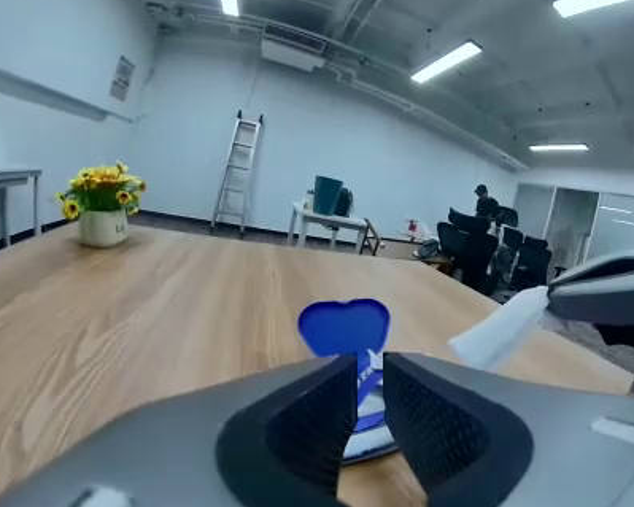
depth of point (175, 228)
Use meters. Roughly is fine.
3.3
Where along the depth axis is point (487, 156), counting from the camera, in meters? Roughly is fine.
4.5
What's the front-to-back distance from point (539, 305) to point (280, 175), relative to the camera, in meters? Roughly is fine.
3.8
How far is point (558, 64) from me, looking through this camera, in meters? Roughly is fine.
1.7
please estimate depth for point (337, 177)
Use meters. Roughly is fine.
4.1
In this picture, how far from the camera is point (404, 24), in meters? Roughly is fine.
2.4
